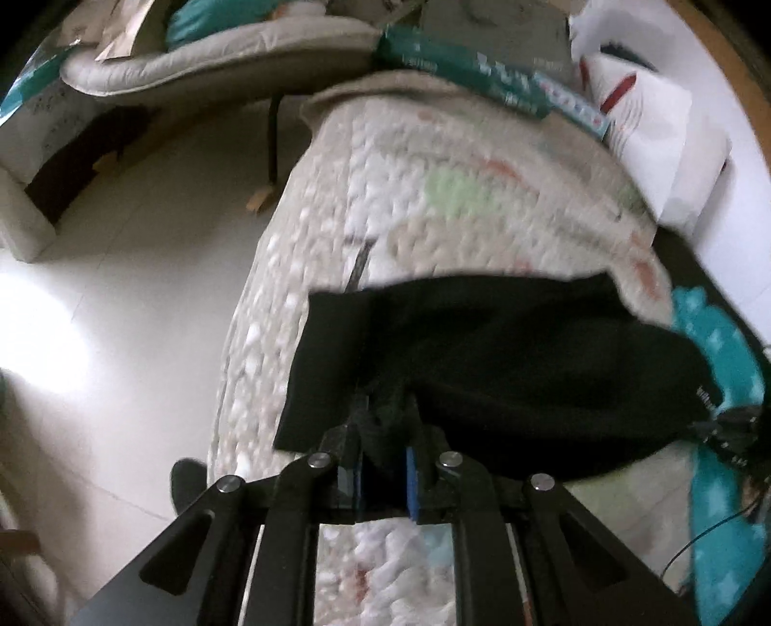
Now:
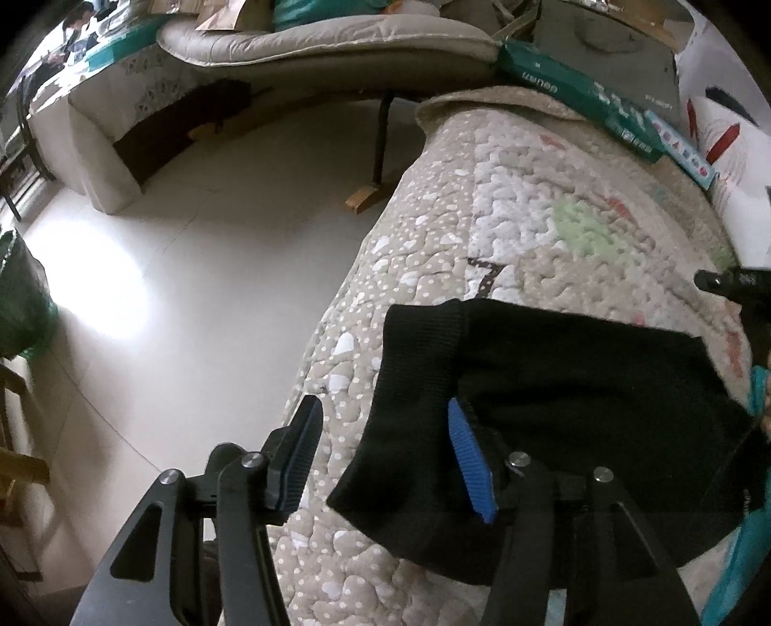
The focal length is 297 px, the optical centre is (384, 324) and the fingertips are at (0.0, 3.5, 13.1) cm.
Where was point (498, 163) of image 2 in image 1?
[372, 147]
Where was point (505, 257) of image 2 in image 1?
[378, 230]
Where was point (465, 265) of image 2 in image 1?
[342, 244]
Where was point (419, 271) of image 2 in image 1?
[305, 257]
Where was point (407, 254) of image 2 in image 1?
[294, 245]
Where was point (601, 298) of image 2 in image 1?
[478, 250]
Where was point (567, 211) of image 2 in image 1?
[441, 178]
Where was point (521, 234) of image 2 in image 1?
[393, 207]
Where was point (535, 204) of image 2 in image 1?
[408, 178]
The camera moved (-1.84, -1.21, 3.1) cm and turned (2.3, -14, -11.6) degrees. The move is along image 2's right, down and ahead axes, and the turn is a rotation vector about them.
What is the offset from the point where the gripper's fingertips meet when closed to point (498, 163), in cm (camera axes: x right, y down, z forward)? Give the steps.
In image 1: (372, 147)
Lens distortion: too large to triangulate
Depth by eye ≈ 23.9 cm
Right of the camera ≈ 10.9 cm
Down from the camera ≈ -15.4 cm
From the fingertips = (right, down, depth) - fingertips = (10.9, -15.4, 23.9) - (0.0, 3.5, 13.1) = (10.9, -18.9, 10.8) cm
Is that point where the fingertips would close? no
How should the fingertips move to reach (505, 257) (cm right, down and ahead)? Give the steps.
In image 1: (378, 230)
Lens distortion: too large to triangulate
Depth by eye ≈ 18.2 cm
Right of the camera ≈ 8.0 cm
Down from the camera ≈ -4.4 cm
From the fingertips = (right, down, depth) - fingertips = (8.0, -4.4, 18.2) - (0.0, 3.5, 13.1) = (8.0, -7.9, 5.1) cm
Is that point where the fingertips would close? no
